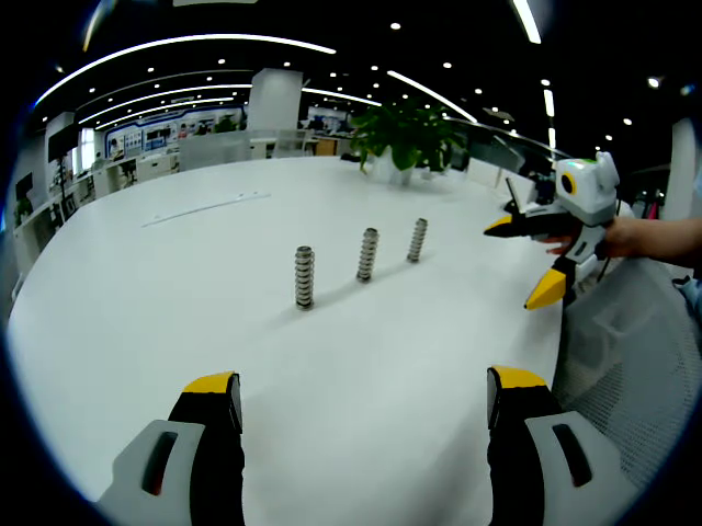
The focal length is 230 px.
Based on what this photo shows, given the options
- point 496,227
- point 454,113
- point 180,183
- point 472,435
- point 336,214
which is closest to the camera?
point 472,435

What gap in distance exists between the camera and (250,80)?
415.4 cm

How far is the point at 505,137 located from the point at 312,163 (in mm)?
6659

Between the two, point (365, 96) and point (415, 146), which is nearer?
point (415, 146)

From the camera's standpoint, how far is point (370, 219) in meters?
0.41

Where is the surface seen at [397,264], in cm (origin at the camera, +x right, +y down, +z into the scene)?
(4.9, -0.2, 29.4)

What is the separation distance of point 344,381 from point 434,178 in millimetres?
1081

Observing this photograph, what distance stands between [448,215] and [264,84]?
19.949 ft

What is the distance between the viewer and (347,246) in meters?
0.32

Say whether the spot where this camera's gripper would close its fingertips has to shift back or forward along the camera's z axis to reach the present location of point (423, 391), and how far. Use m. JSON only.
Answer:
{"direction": "forward", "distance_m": 0.031}

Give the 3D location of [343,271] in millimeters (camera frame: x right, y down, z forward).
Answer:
(-17, 6, 265)

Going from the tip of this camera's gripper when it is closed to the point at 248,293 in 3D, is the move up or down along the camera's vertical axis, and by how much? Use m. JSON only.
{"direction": "up", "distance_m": 0.032}

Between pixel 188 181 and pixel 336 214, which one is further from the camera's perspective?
pixel 188 181

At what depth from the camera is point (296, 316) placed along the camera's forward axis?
196 mm

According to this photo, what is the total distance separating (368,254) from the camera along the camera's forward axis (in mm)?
234

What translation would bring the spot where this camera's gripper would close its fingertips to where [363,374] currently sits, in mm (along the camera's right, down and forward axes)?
(0, 21, 41)

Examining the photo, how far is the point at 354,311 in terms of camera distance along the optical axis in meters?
0.21

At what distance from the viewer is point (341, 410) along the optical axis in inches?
5.10

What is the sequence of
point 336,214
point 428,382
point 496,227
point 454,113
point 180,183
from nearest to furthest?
point 428,382 → point 496,227 → point 336,214 → point 180,183 → point 454,113

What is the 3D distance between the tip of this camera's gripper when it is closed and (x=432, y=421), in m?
0.07

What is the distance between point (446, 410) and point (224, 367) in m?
0.16

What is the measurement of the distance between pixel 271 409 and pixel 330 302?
4.56 inches

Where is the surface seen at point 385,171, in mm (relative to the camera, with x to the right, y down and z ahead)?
(85, -302, 695)

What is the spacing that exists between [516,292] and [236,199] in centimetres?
54.2

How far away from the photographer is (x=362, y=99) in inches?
221.62

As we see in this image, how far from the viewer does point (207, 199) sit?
42.3 centimetres
